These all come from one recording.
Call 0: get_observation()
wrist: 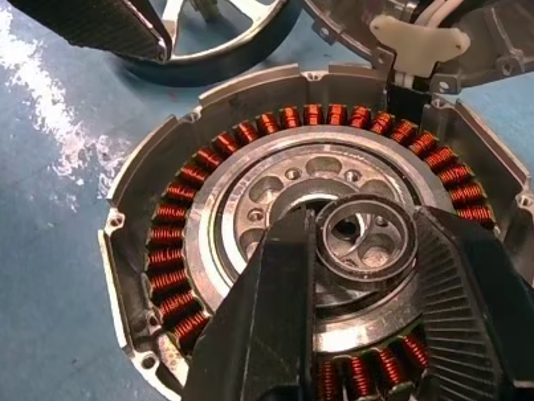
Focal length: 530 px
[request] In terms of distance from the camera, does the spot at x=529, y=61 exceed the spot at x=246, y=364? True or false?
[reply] True.
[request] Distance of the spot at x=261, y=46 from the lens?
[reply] 7.3 inches.
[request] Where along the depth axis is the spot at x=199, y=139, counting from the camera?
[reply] 5.6 inches.
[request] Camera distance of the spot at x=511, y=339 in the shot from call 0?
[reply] 2.5 inches.
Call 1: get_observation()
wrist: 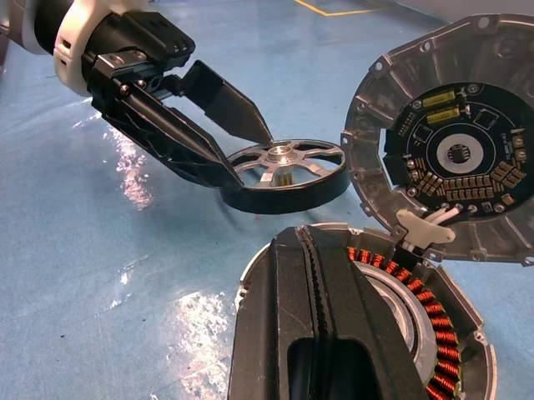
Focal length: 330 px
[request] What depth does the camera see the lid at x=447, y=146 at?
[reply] 5.0 inches.
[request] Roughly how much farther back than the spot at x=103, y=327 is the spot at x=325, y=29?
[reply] 12.2 inches.
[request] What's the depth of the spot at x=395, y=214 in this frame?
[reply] 5.9 inches.
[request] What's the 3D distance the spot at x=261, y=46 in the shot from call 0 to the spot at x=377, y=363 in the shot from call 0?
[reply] 4.9 inches.
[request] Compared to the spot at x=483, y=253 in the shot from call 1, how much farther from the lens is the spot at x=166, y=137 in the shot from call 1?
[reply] 1.3 inches.
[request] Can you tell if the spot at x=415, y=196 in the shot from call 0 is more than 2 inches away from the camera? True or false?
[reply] True.
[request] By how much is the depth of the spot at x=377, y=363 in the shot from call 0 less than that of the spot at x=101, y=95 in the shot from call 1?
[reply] 2.6 inches.
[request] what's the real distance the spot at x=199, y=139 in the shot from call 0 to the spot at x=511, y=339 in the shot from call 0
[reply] 3.8 inches.
